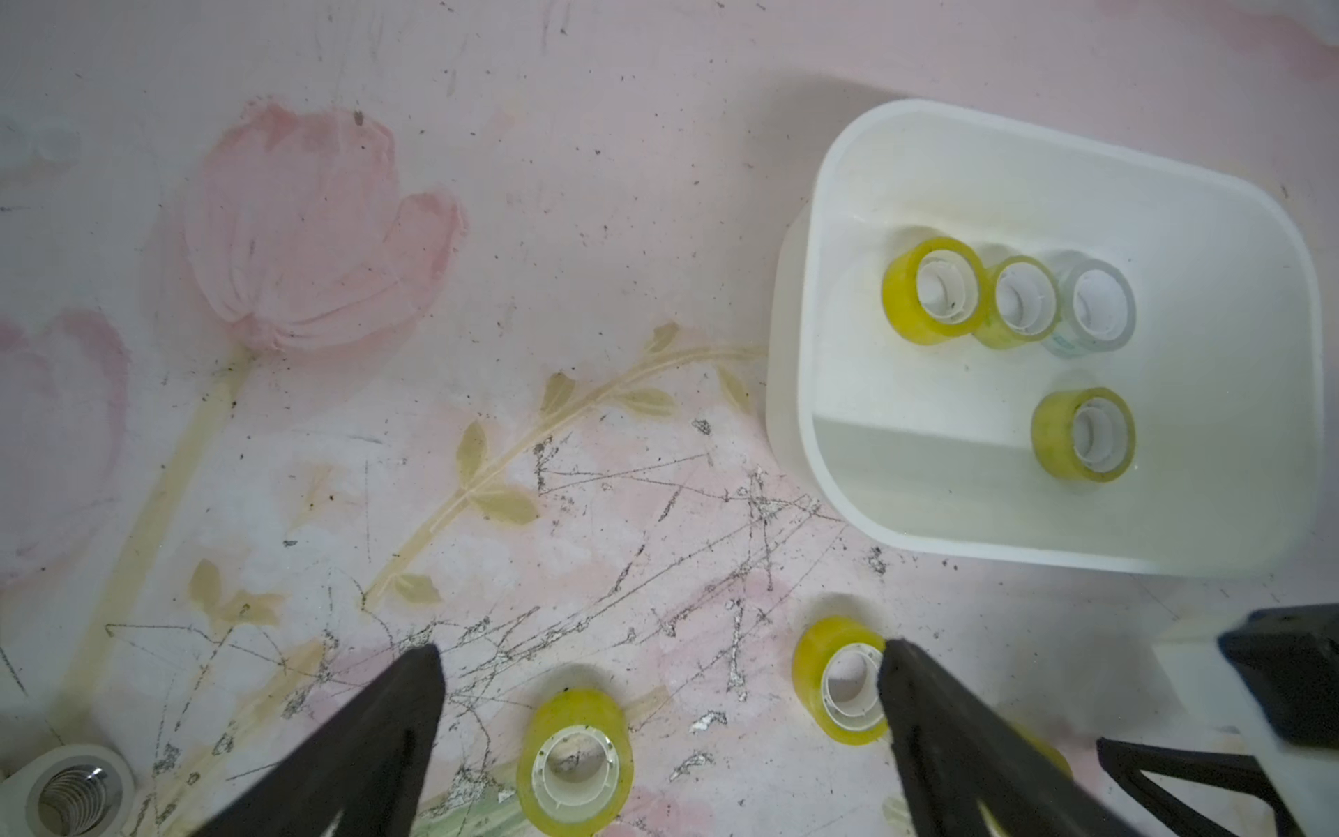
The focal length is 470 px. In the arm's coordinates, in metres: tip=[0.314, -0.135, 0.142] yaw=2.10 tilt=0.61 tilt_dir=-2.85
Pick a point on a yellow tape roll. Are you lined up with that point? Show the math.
Yellow tape roll: at (569, 806)
Going straight down, the gripper lands at: (618, 558)
Offset right in the picture ≈ -0.020 m
Offset up in the picture ≈ -0.090 m
Picture right, in the arm's axes = (cos(yaw), sin(yaw)) = (cos(2.10), sin(2.10)) = (-0.505, 0.863)
Picture up, in the arm's axes = (-sin(yaw), cos(yaw)) = (-0.863, -0.505)
Move = offset right × picture right + offset up × picture up = -0.020 × (-0.505, 0.863) + (-0.090) × (-0.863, -0.505) = (0.088, 0.028) m
New position = tip + move = (0.314, -0.135) + (0.088, 0.028) = (0.402, -0.107) m
Distance to move = √(0.088² + 0.028²) = 0.092 m
Lined up (within 0.02 m)? 0.092 ≥ 0.02, so no
